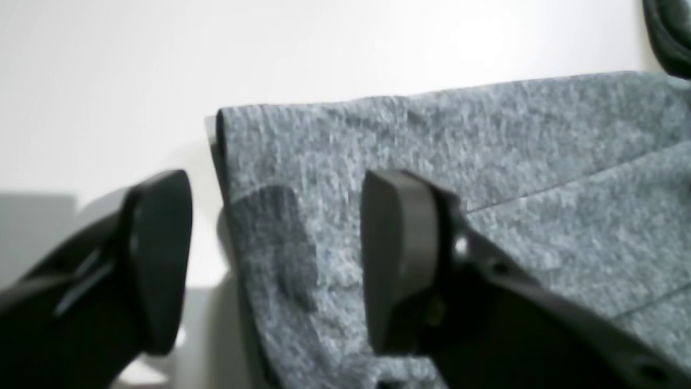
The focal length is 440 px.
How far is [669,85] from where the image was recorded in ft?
0.774

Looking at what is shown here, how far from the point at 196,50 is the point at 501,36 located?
142 millimetres

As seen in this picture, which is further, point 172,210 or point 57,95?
point 57,95

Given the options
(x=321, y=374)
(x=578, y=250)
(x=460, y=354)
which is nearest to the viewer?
(x=460, y=354)

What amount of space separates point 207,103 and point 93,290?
0.359ft

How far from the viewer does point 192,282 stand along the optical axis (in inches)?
5.84

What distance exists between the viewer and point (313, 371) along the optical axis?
14.4 centimetres

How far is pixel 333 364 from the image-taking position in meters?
0.150

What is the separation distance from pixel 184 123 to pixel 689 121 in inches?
9.52

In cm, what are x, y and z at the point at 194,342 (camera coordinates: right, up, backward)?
(-5.3, -5.2, -14.3)

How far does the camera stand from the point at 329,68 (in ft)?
0.614

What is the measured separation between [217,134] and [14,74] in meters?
0.074

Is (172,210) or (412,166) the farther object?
(412,166)

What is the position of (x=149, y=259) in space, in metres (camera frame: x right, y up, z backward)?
(-0.040, -0.013, -0.084)

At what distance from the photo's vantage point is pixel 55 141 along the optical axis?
5.63 inches

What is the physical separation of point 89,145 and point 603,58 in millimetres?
244

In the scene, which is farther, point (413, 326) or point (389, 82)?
point (389, 82)

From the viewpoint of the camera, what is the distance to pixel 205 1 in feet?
0.577

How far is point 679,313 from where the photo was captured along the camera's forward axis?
0.211 metres

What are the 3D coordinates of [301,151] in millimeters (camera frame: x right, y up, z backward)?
(-18, 16, -168)

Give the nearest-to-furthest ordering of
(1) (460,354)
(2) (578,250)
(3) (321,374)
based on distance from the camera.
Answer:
1. (1) (460,354)
2. (3) (321,374)
3. (2) (578,250)

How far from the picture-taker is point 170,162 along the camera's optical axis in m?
0.155

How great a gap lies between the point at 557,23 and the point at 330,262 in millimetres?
172
